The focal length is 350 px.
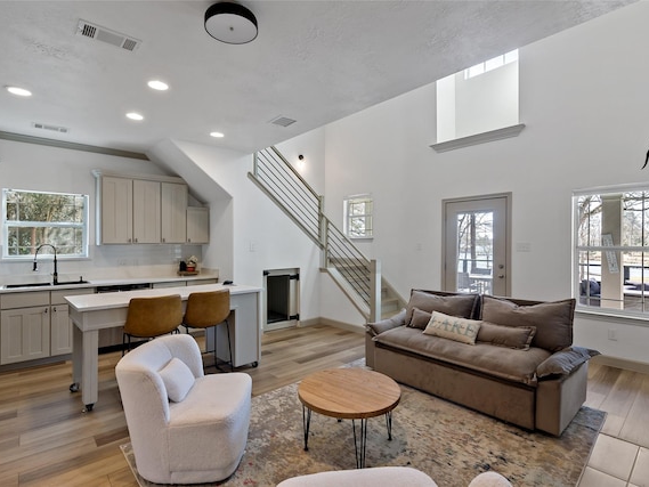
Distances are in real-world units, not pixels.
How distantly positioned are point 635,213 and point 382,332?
10.3 ft

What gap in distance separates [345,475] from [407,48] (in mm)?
2554

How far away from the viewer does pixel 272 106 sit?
137 inches

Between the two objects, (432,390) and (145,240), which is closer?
(432,390)

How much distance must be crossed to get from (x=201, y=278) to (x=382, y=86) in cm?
372

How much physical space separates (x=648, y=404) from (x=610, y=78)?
341 centimetres

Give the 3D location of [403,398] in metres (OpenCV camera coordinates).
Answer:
(0.72, 1.42, 3.18)

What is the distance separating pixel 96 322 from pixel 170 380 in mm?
1278

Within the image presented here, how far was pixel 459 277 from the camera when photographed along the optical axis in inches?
204

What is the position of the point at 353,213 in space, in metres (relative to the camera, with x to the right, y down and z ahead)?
(0.55, -0.57, 6.70)

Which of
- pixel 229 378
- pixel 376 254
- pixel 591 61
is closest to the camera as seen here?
pixel 229 378

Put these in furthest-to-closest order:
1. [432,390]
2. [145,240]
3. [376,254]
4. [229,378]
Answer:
[376,254] > [145,240] > [432,390] > [229,378]

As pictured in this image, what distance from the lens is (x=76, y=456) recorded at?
2343 millimetres

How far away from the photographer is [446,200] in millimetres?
5286

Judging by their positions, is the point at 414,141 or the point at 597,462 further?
the point at 414,141

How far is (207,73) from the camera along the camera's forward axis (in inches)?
110

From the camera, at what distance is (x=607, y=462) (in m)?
2.27

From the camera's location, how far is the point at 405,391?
3319mm

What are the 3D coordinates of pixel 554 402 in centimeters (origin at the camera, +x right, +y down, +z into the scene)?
(166, 115, 251)

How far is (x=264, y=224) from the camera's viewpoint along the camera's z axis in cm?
547

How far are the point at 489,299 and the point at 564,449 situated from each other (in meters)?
1.42

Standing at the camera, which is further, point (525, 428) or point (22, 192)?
point (22, 192)

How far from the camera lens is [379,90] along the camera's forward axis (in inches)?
121
